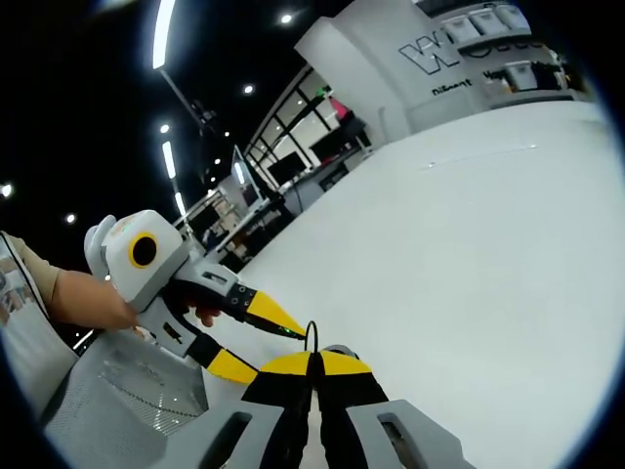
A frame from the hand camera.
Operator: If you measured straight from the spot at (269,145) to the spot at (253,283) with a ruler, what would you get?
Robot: 4.09 metres
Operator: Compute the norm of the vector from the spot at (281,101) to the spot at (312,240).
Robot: 3.55 metres
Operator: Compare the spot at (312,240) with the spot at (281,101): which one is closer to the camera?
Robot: the spot at (312,240)
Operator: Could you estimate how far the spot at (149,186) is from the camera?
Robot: 2.57 metres
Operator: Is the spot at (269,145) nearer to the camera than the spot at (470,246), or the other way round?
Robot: the spot at (470,246)
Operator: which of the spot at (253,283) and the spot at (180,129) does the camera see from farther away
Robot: the spot at (180,129)
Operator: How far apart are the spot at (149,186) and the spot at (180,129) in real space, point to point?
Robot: 1.24 metres
